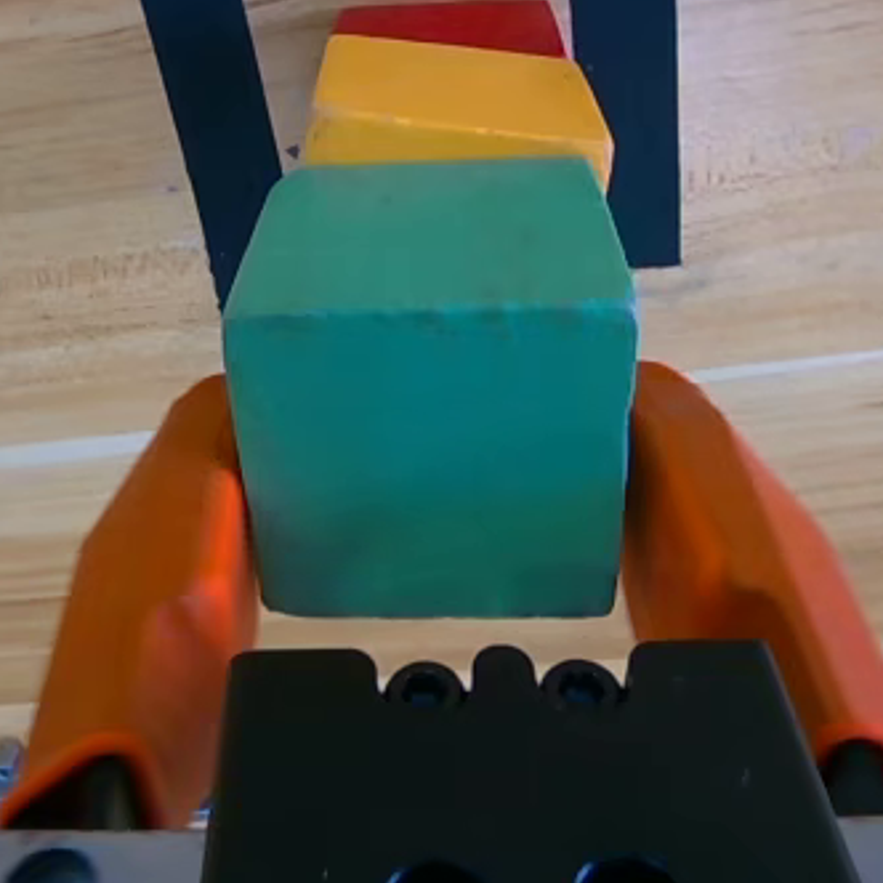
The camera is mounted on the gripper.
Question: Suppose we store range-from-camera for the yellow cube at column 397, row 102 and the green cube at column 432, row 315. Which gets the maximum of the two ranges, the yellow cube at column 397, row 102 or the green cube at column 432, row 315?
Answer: The yellow cube

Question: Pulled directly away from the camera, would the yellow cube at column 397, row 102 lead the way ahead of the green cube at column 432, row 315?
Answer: Yes

